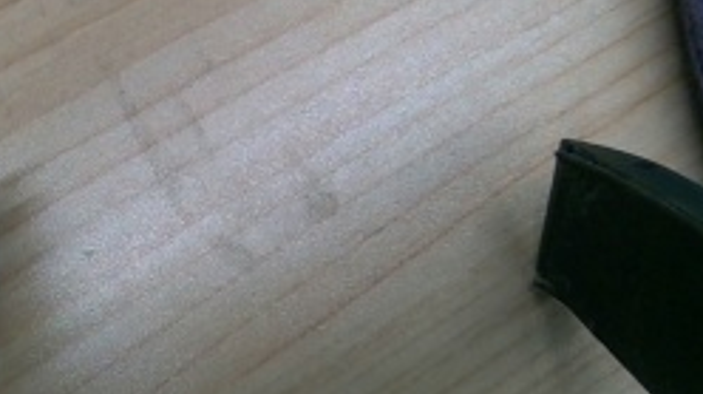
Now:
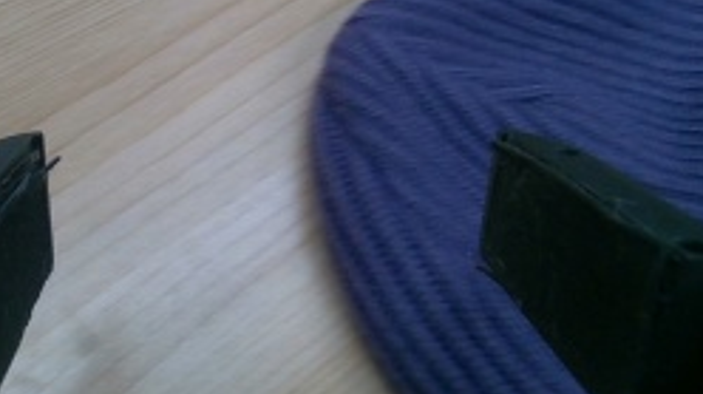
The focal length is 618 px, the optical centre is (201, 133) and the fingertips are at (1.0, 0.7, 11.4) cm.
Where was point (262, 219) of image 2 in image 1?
[586, 48]
